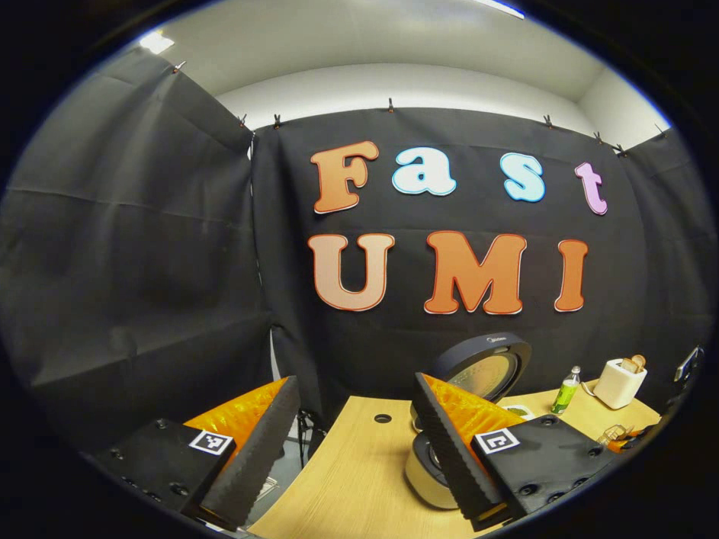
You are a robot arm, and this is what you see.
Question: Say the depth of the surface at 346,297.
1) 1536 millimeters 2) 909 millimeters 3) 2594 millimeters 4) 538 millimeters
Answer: 2

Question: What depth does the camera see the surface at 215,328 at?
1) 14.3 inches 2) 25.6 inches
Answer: 2

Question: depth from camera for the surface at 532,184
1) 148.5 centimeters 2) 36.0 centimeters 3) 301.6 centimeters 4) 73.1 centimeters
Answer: 4

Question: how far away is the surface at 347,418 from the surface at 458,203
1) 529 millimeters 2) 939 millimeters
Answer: 2

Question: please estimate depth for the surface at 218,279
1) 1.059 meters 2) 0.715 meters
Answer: 2

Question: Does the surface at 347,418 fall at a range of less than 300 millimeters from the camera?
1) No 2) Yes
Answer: 1

